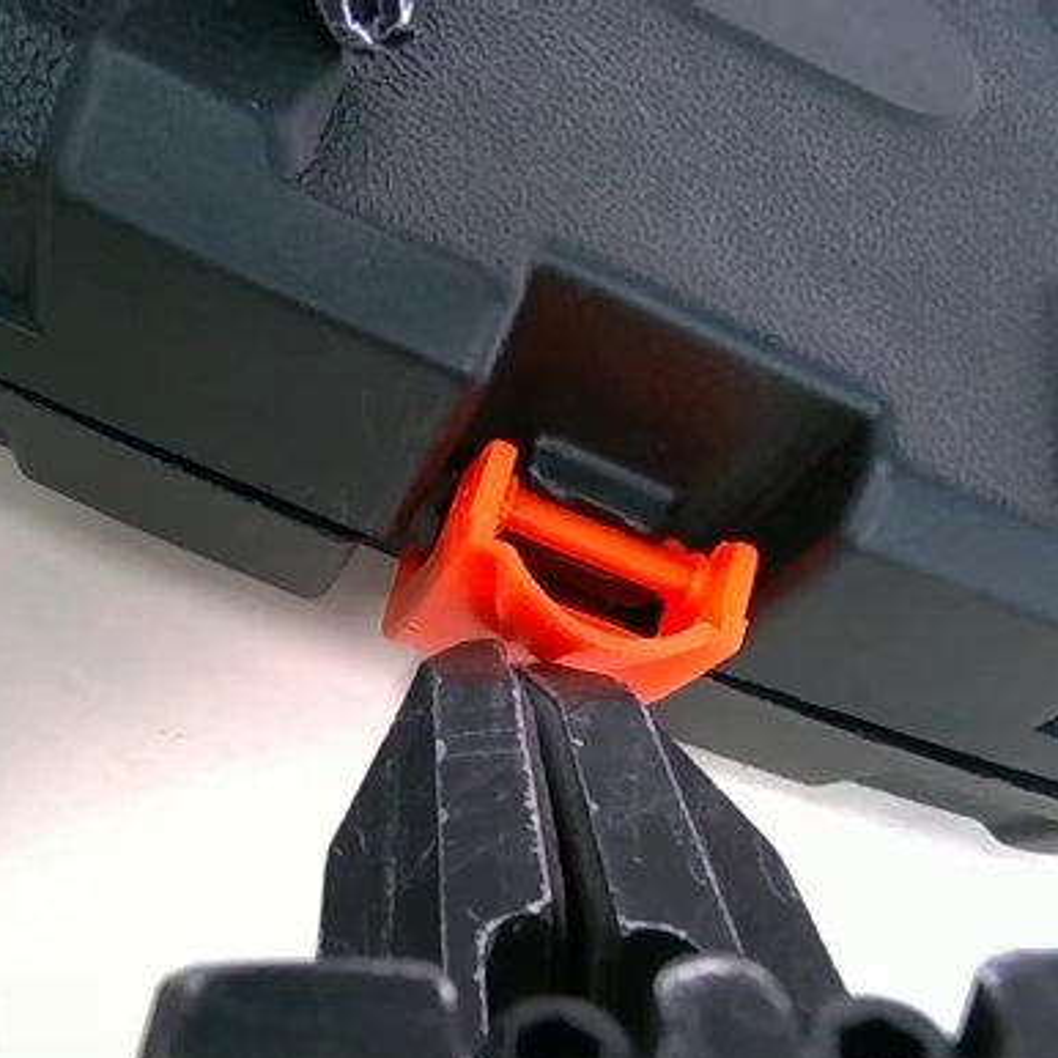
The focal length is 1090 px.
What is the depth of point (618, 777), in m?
0.074
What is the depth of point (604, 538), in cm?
9.9
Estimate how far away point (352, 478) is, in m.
0.102
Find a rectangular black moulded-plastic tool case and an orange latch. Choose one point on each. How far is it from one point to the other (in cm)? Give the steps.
Rectangular black moulded-plastic tool case: pixel (927, 300), depth ≈ 10.2 cm
Orange latch: pixel (464, 590), depth ≈ 9.8 cm
Gap across the image ≈ 5.2 cm
Depth gap = 10.2 − 9.8 = 0.4 cm
Straight-line distance = √(gap across the image² + depth gap²) = √(5.2² + 0.4²) = 5.2 cm
